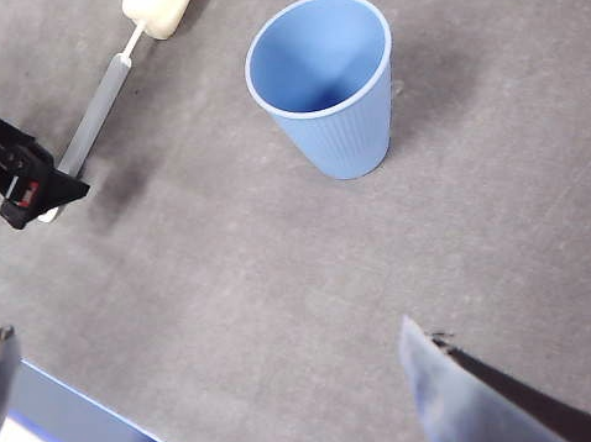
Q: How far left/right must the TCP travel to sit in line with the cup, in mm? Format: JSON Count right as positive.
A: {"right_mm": 67}
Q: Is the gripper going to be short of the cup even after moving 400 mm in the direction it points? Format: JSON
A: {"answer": false}
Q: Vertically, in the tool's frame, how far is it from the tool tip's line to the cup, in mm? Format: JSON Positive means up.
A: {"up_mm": 45}
